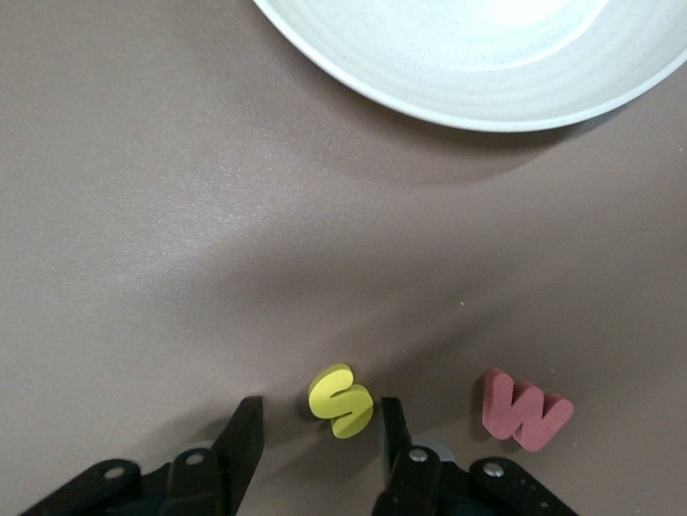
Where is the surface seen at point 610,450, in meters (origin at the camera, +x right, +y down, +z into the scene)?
(0.111, 0.079, 0.174)

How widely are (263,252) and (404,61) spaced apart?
8.6cm

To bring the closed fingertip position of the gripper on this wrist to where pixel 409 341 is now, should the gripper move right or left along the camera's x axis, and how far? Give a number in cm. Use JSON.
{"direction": "right", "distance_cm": 3.5}

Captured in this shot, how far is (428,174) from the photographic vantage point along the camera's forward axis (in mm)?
161

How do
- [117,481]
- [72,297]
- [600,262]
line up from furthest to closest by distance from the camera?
[600,262], [72,297], [117,481]

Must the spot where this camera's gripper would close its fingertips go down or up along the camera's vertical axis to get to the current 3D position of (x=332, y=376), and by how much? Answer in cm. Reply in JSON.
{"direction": "up", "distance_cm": 2.0}

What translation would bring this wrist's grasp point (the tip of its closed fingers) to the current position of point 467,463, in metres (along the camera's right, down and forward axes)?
(0.059, 0.019, 0.003)

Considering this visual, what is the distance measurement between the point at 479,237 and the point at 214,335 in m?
0.108

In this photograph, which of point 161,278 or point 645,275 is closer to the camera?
point 161,278

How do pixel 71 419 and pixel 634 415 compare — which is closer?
pixel 71 419

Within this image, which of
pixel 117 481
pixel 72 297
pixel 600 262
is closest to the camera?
pixel 117 481

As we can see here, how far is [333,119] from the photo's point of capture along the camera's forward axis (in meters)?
0.156

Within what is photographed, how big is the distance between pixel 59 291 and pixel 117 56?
0.086 metres

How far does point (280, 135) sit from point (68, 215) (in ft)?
0.263

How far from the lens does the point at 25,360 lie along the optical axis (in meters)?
0.145

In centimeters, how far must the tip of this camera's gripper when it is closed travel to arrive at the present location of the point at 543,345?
9.5

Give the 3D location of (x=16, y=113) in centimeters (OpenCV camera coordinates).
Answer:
(-11.4, -5.2, 14.3)

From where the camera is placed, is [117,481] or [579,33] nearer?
[117,481]

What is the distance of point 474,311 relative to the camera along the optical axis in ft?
0.541

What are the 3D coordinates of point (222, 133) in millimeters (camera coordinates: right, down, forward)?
(-45, -47, 151)

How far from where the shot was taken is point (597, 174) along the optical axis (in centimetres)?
17.0

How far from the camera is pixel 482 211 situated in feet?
0.539

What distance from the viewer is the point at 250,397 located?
15.5 cm

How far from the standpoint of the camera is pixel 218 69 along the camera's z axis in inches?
5.92

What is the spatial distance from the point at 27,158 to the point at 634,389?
0.252 m

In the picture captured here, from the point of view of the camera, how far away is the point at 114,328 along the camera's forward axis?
14.9 centimetres
